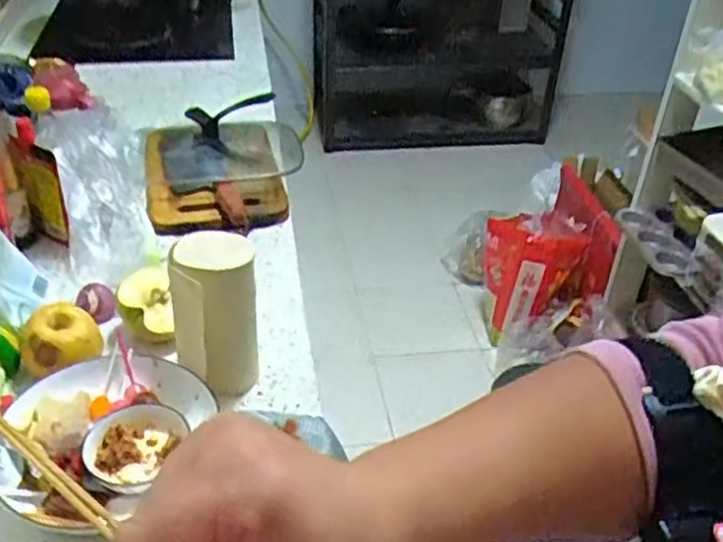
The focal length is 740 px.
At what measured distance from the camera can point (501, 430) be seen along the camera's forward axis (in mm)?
318

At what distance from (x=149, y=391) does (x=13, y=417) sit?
5.12 inches

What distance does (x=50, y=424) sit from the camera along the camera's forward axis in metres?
0.70

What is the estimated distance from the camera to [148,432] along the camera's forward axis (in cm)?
70.9

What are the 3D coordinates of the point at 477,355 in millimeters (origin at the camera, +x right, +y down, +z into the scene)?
(304, 222, 1958)

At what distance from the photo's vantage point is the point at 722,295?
1358 millimetres

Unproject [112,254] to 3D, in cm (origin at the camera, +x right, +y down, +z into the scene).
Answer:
(-32.0, -2.2, 94.4)

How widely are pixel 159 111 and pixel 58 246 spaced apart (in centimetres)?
50.8

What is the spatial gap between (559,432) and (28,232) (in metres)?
0.84

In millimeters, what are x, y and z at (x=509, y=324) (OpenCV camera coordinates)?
(388, 141, 1967)

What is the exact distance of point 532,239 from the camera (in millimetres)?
1821

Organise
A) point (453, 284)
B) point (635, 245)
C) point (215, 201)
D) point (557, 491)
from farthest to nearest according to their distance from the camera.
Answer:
1. point (453, 284)
2. point (635, 245)
3. point (215, 201)
4. point (557, 491)

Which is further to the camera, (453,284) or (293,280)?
(453,284)

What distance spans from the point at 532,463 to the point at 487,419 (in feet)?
0.09

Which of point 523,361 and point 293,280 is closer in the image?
point 293,280

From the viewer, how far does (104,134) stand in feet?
3.28

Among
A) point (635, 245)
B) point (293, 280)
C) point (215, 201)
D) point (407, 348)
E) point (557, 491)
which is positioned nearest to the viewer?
point (557, 491)

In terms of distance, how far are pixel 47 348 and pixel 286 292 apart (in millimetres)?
286

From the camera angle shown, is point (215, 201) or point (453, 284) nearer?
point (215, 201)

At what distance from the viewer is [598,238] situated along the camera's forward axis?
1885mm

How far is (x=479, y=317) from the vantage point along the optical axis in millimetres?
2055

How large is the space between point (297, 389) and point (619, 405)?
0.50 m

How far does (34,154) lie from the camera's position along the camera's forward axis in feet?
3.06
